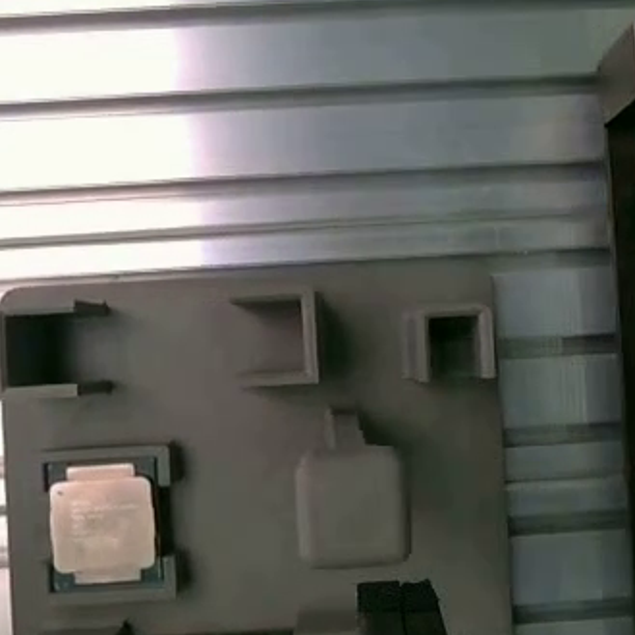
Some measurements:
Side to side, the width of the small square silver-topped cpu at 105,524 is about 4.3 centimetres.
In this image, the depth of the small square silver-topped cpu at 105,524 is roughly 31.8 centimetres.
